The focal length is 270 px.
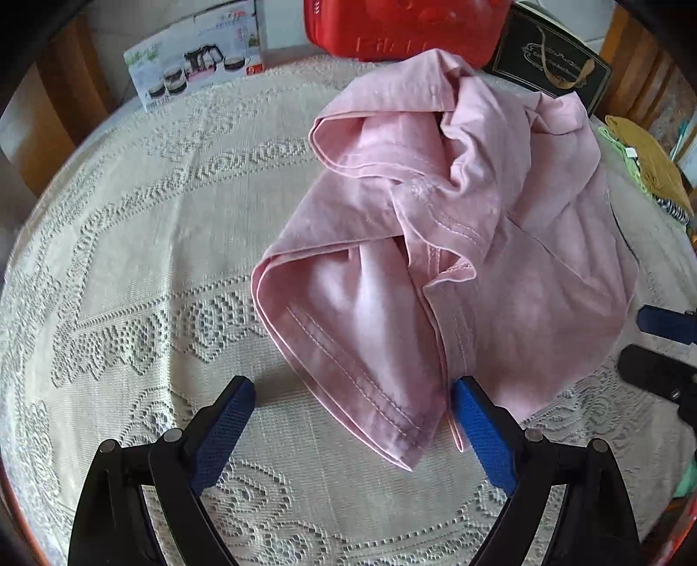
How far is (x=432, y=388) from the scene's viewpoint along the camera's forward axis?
0.381 ft

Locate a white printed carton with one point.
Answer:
(196, 60)

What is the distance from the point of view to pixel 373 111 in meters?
0.13

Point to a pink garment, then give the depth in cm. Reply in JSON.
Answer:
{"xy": [435, 227], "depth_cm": 11.4}

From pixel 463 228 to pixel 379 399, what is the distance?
87mm

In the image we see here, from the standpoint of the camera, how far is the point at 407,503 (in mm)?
107

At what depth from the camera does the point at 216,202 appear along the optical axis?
17.2 centimetres

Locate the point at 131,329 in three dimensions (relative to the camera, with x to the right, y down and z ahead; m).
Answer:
(-0.147, 0.018, 0.135)

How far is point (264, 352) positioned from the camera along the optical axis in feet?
0.44

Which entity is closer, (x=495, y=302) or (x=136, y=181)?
(x=495, y=302)

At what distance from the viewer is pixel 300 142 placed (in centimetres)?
19.8

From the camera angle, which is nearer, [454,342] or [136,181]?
[454,342]

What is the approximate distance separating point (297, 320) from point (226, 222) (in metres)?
0.09

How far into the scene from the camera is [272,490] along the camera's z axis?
0.11 m

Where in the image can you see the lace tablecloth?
[130,283]

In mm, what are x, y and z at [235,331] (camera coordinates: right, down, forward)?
(-64, 15, 138)

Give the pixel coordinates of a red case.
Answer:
(414, 26)

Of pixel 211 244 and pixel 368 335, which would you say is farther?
pixel 211 244

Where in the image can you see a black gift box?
[553, 65]

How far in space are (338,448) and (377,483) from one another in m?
0.03

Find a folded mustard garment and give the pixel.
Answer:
(649, 160)

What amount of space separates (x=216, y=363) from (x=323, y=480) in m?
0.08

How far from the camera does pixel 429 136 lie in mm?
125
